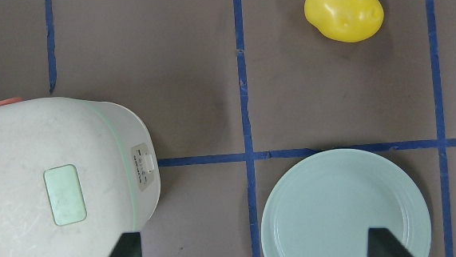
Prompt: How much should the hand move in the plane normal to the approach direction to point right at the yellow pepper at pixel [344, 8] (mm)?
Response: Go 123 millimetres right and 141 millimetres up.

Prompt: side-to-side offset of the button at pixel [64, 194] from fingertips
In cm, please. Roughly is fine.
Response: Just about 14 centimetres left.

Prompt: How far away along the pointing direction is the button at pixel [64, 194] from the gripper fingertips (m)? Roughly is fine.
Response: 0.13 metres or so.

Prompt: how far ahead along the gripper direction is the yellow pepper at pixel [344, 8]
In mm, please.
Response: 272 millimetres or so.

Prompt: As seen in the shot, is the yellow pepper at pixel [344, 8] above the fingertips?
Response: Yes.

